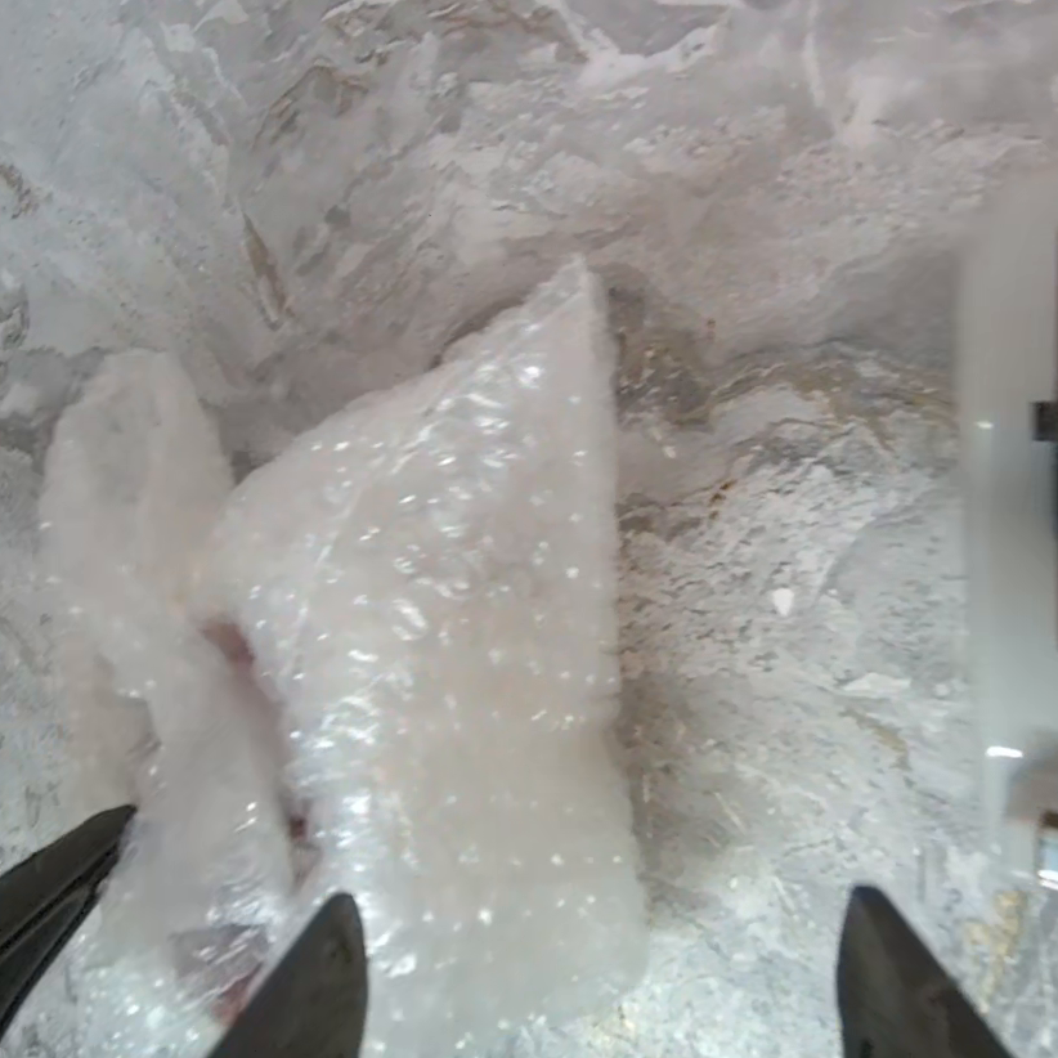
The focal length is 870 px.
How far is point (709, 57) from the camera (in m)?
0.238
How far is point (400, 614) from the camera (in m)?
0.166
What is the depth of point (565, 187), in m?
0.260
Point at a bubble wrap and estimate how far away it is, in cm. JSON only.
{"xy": [407, 565], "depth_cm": 16.9}
